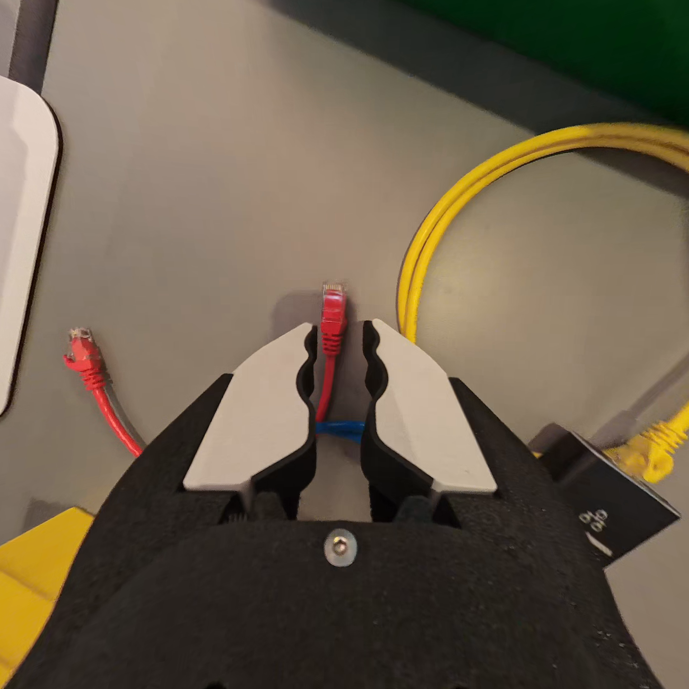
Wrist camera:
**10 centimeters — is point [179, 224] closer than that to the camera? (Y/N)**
N

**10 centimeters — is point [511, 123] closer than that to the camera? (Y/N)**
N

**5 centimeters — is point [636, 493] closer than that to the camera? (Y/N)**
N

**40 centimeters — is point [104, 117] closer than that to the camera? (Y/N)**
Y

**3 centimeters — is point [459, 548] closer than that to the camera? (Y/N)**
N

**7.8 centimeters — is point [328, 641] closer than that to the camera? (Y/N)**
Y

